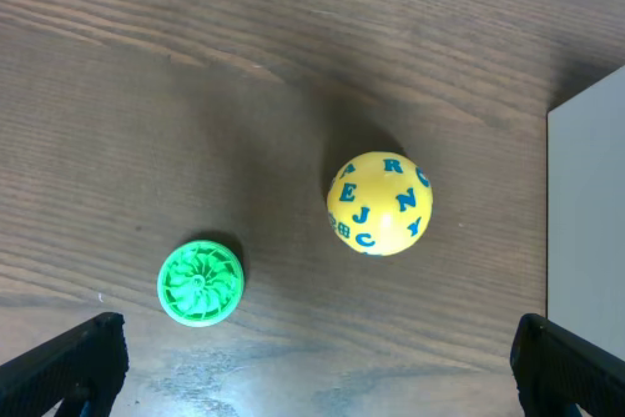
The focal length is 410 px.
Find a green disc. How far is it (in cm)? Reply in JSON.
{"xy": [201, 277], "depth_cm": 24.7}
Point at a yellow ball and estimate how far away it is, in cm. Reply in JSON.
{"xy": [381, 191], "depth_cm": 23.0}
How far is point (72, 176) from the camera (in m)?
0.28
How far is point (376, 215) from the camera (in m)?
0.23
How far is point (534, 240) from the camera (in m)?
0.30
